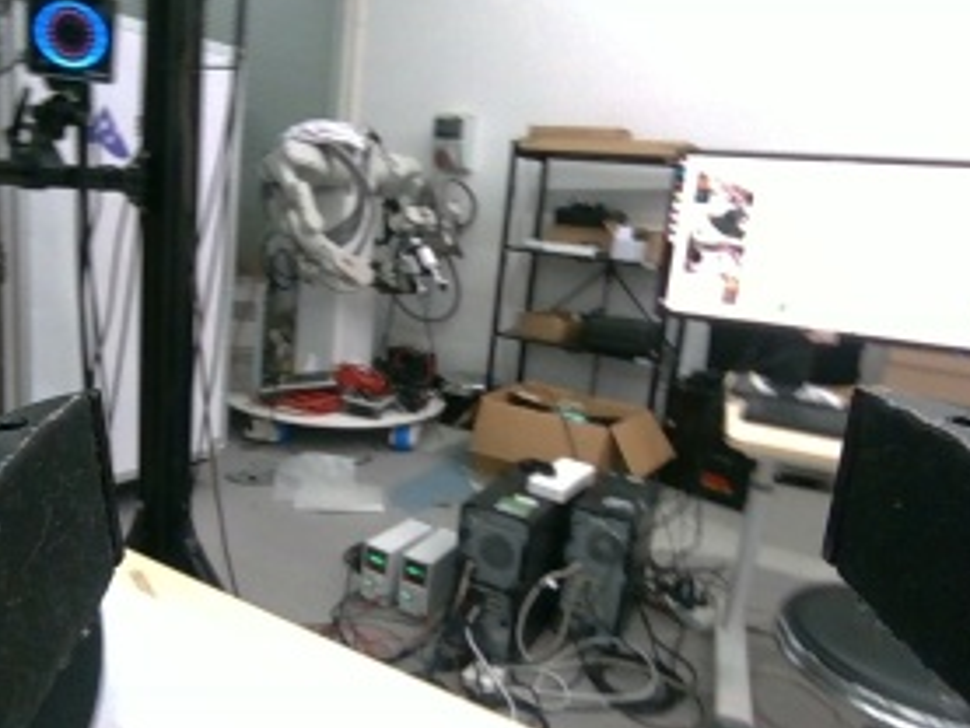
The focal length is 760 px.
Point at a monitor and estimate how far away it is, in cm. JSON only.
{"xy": [849, 250], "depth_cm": 154.1}
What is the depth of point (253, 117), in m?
3.468
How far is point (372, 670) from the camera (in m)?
0.602
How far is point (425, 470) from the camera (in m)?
2.944
